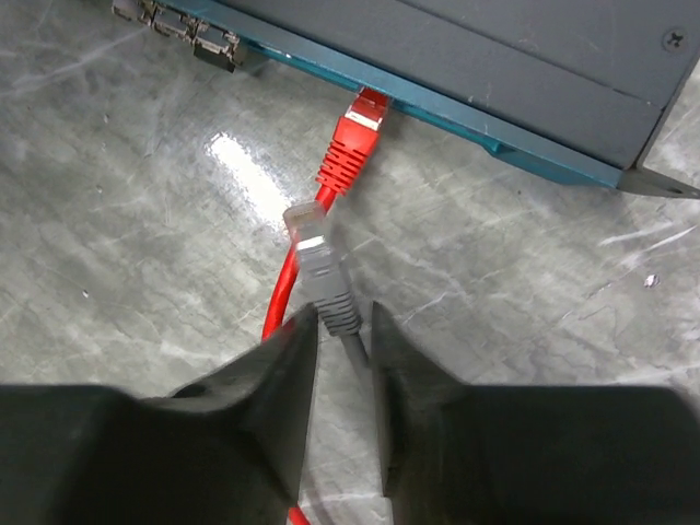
Along the camera's viewing axis, the spot at pixel (45, 286) is 178mm out.
Of the pair the spot at pixel (213, 200) and the spot at pixel (303, 216), the one farther out is the spot at pixel (213, 200).
The spot at pixel (499, 364) lies at roughly 164mm from the camera.
Of the spot at pixel (630, 86) and the spot at pixel (398, 178), the one with the larger depth is the spot at pixel (398, 178).
